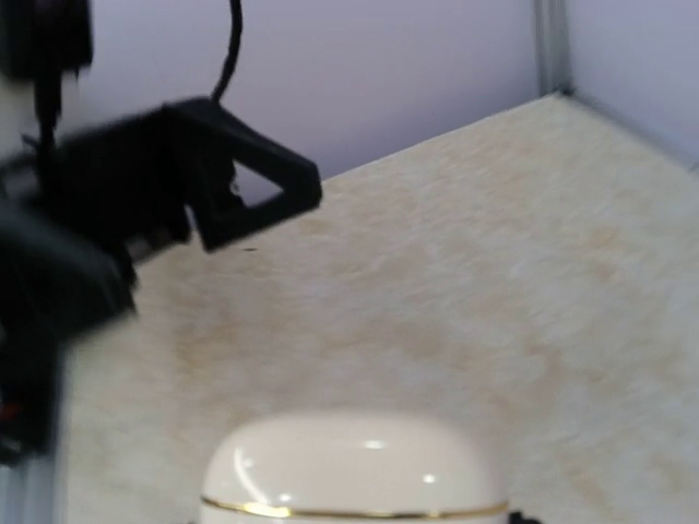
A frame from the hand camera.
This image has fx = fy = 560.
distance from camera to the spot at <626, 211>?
53.3 cm

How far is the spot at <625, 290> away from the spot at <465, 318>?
14.3 cm

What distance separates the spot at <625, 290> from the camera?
45.6 cm

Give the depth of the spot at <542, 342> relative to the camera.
43.8 cm

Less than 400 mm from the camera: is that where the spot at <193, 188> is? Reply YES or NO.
YES

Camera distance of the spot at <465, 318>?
47.9 cm

